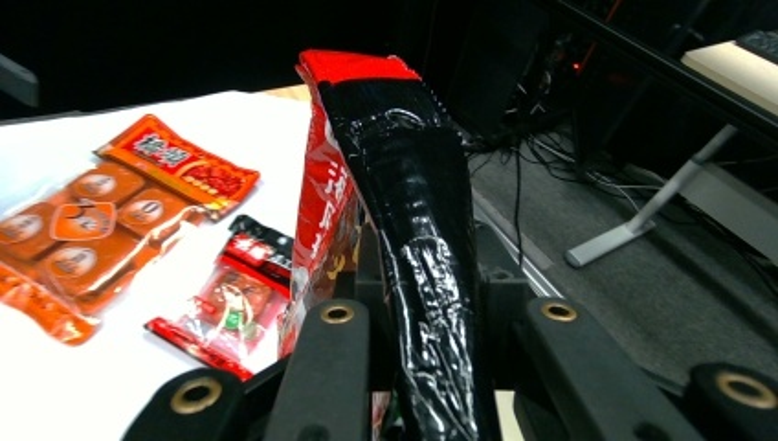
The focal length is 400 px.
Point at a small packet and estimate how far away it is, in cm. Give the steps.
Location: (222, 322)
Edges: (200, 359), (275, 233)
Span in the image = √((275 − 200)² + (359 − 233)²) = 147 px
Actual span ≈ 14.7 cm
Depth = focal length × actual span ÷ span in the image = 400 × 14.7 ÷ 147 = 40.0 cm
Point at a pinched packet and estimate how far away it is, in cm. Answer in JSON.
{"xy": [103, 221], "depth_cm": 40.7}
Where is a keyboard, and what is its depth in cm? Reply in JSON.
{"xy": [756, 41], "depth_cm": 104.4}
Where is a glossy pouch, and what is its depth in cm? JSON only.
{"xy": [410, 206], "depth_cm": 8.4}
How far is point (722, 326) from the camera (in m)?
1.394
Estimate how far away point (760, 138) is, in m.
0.773
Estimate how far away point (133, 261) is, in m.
0.394
